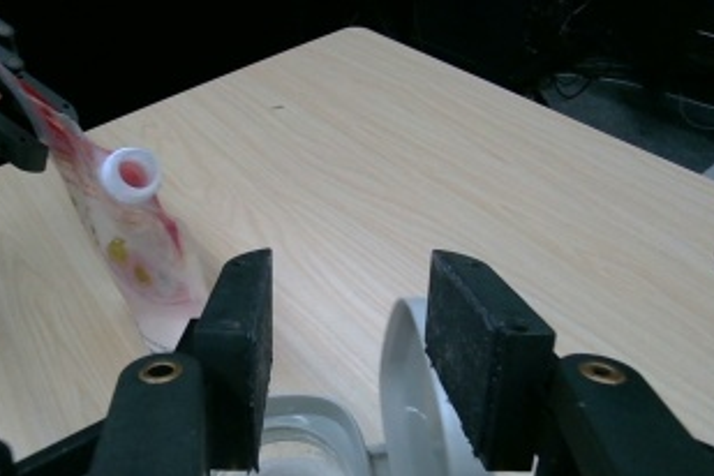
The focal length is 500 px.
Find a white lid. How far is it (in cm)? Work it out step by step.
Location: (130, 174)
Endpoints: (130, 149), (130, 204)
Apparent size = 204 − 149 = 55 px
Real size ≈ 2.3 cm
Depth = focal length × real size ÷ apparent size = 500 × 2.3 ÷ 55 = 20.9 cm
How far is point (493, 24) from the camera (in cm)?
146.6
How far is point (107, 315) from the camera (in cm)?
38.2
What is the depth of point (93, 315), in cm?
38.3
